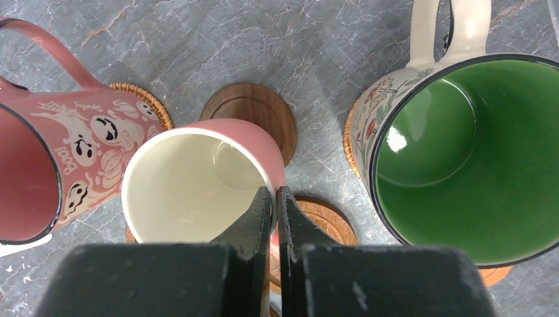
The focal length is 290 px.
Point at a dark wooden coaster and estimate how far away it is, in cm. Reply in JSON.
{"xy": [245, 102], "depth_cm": 24.6}
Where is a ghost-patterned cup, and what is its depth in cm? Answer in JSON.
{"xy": [74, 133], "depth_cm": 16.5}
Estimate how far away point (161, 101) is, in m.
0.263
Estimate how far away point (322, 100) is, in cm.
24.3
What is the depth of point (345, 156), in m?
0.252
